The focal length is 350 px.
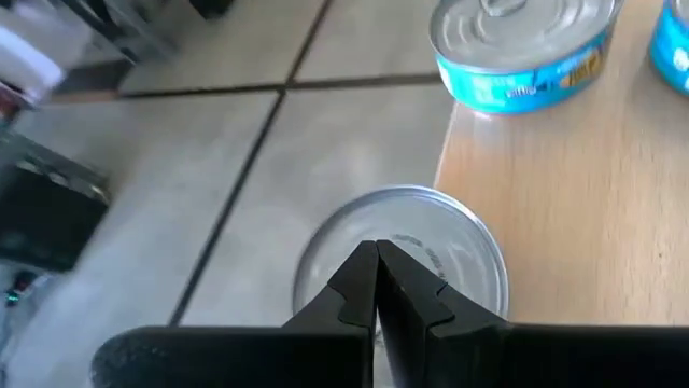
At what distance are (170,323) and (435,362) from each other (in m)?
1.830

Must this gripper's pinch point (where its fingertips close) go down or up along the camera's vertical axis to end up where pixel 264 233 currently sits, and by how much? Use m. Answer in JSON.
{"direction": "down", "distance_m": 0.146}

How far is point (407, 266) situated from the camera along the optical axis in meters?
0.085

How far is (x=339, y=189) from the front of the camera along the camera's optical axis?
59.63 inches

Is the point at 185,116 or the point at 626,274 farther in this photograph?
the point at 185,116

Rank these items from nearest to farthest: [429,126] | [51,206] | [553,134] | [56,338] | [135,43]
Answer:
[553,134] < [429,126] < [56,338] < [51,206] < [135,43]

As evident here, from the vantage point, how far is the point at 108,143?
270.5 centimetres

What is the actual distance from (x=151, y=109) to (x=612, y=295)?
3.069m

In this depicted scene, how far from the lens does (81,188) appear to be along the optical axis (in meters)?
2.287

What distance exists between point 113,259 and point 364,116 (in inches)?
64.99

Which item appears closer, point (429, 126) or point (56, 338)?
point (429, 126)

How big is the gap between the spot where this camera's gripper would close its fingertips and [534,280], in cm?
7.4

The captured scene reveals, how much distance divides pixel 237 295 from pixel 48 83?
155.82 inches

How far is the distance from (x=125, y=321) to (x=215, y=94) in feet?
4.798

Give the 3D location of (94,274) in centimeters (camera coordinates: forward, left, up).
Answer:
(201.7, 147.7, -45.1)

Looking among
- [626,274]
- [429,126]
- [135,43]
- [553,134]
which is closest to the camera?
[626,274]

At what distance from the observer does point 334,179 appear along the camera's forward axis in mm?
1555

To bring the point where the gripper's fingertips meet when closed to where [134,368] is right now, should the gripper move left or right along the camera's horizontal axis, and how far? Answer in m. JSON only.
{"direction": "left", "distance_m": 0.032}

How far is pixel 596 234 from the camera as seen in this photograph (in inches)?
5.43

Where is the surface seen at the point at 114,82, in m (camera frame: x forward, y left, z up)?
(3.225, 2.169, 1.070)

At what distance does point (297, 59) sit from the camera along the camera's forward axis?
82.17 inches

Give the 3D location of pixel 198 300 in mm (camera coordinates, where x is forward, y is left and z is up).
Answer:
(1583, 676, -470)

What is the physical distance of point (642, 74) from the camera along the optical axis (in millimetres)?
159

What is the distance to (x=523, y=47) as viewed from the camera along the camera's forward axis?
0.157 meters

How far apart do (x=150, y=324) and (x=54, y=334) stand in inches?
29.68

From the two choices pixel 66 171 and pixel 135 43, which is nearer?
pixel 66 171

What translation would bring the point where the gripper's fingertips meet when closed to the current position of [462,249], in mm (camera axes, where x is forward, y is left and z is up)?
(17, -32, 0)
